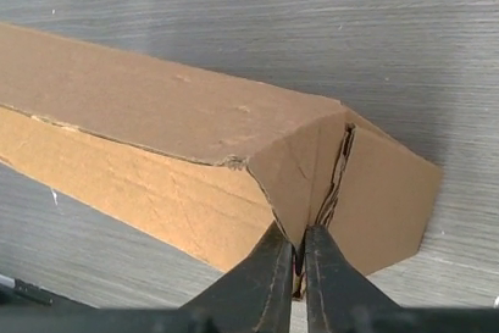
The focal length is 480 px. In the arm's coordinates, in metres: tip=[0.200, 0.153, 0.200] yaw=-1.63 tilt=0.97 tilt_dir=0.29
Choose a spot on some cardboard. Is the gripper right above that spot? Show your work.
Cardboard: at (195, 156)
Spot straight below the gripper: (365, 219)
Offset right in the picture ≈ -0.010 m
Offset up in the picture ≈ 0.022 m
Picture right, in the arm's axes = (cos(yaw), sin(yaw)) = (cos(-1.63), sin(-1.63)) = (-0.059, -0.998)
Picture up, in the arm's axes = (-sin(yaw), cos(yaw)) = (0.998, -0.059)
Move = offset right × picture right + offset up × picture up = -0.010 × (-0.059, -0.998) + 0.022 × (0.998, -0.059) = (0.023, 0.009) m
Target = tip + move = (0.200, 0.153) + (0.023, 0.009) = (0.223, 0.162) m
Distance to move = √(0.023² + 0.009²) = 0.025 m
Lined up (within 0.02 m)? 0.025 ≥ 0.02, so no
